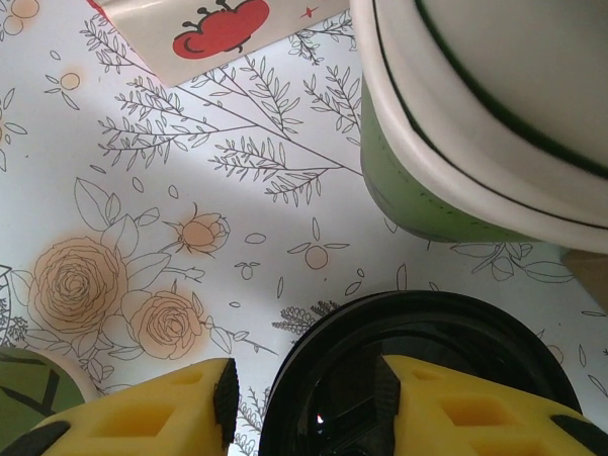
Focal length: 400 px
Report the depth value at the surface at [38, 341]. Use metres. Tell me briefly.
That's 0.158 m.
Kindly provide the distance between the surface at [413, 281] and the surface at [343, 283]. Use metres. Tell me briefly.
0.028 m or so.
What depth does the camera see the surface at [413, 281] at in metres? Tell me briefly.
About 0.157 m from the camera.
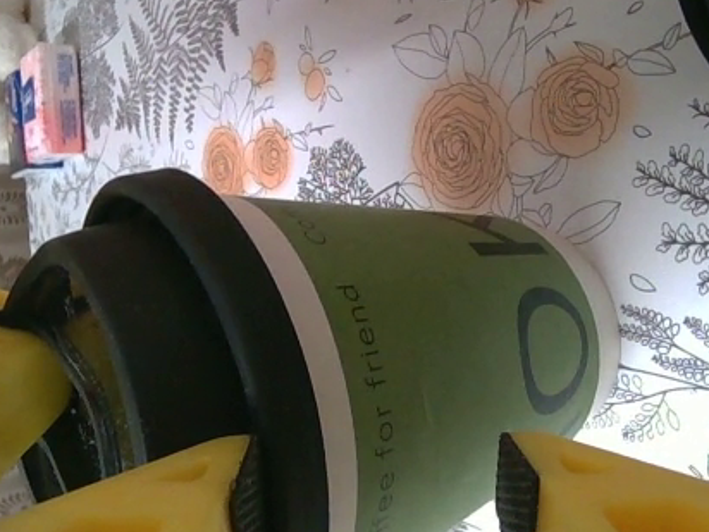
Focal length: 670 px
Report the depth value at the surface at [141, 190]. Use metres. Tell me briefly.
That's 0.110 m.
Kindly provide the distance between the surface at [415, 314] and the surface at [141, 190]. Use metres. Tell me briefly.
0.050 m or so.
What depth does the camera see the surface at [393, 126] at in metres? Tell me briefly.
About 0.224 m from the camera.
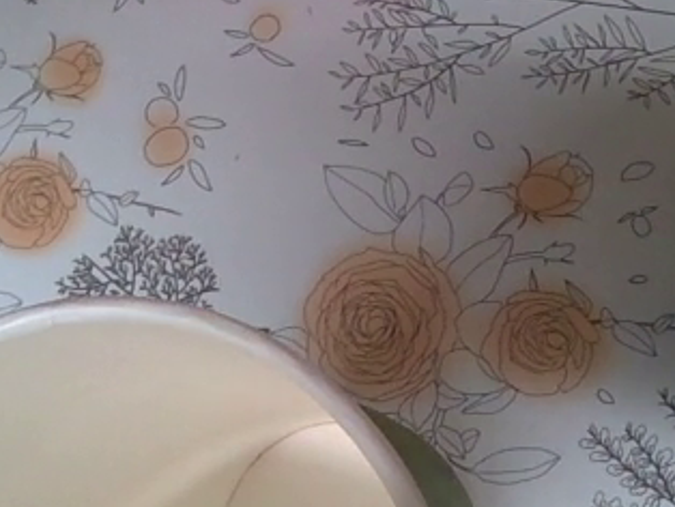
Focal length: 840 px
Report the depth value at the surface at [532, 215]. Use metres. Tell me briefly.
That's 0.210 m.
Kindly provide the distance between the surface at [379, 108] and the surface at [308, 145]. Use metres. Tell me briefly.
0.021 m or so.
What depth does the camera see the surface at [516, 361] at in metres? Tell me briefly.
About 0.203 m from the camera.
